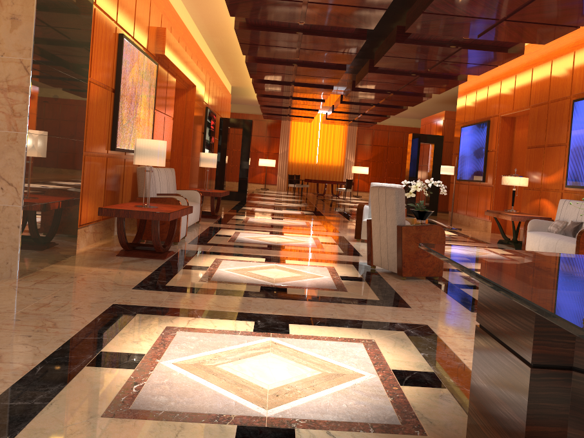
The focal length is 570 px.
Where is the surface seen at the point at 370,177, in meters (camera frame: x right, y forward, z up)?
(4.01, 29.05, 2.13)

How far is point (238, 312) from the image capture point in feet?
13.8

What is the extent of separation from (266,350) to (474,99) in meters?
12.5

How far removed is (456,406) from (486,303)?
2.45 feet

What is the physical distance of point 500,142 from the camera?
1263 cm

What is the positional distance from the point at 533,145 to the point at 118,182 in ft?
25.1

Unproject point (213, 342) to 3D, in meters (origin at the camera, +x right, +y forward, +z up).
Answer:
(-0.47, 3.47, -0.73)

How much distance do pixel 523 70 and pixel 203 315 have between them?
388 inches

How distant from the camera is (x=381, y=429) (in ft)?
8.06

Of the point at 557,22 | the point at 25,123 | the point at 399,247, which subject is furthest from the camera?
the point at 557,22

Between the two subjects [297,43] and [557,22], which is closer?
[557,22]

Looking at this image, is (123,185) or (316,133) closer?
(123,185)

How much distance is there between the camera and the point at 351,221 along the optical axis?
13.0 meters

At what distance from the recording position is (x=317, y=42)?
9.64 meters

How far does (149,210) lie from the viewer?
5.93 metres

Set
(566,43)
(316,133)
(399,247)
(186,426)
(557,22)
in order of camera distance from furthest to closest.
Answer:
(316,133)
(566,43)
(557,22)
(399,247)
(186,426)

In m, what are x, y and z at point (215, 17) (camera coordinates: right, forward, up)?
(-1.63, 11.98, 4.29)

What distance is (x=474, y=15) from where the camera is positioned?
7.33 meters

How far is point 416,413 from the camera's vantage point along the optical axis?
2639mm

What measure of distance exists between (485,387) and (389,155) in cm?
2736

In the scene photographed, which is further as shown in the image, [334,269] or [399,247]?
[334,269]

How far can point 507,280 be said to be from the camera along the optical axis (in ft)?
6.32

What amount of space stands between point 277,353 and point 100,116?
435cm
